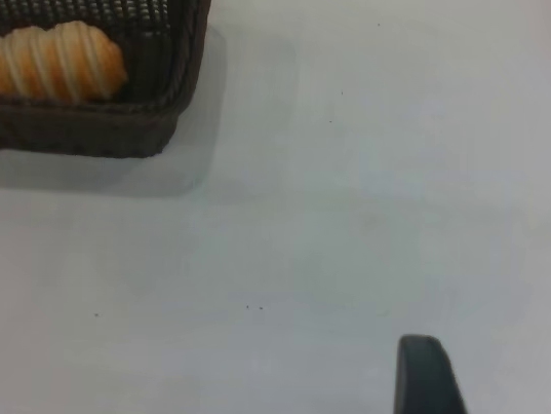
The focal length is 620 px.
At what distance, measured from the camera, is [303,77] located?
0.59 m

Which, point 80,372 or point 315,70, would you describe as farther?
point 315,70

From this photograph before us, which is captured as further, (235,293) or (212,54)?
(212,54)

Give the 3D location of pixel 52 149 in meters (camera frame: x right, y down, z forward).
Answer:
(-0.184, -0.047, 0.526)

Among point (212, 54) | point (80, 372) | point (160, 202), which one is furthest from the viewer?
point (212, 54)

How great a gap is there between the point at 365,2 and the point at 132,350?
0.42 meters

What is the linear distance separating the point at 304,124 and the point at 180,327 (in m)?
0.21

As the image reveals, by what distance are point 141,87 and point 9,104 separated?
0.421ft

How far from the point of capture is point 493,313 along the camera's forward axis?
1.519ft

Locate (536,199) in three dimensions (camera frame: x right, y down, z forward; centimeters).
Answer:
(21.7, -0.6, 51.9)

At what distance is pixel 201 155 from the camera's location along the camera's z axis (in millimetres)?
539

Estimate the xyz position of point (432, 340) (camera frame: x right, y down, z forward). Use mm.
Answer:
(114, 97, 449)

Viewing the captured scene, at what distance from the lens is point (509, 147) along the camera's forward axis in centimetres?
54.9

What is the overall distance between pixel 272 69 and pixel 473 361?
0.32 m

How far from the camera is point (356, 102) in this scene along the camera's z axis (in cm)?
57.6

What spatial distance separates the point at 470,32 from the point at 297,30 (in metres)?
0.17

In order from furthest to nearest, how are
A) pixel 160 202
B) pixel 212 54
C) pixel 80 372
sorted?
pixel 212 54
pixel 160 202
pixel 80 372

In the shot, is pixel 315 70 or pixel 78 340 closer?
pixel 78 340

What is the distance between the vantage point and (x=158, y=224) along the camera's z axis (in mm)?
500

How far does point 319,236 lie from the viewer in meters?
0.50

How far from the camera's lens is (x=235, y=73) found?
23.33 inches

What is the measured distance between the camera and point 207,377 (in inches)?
17.05

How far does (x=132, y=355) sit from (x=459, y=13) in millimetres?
462
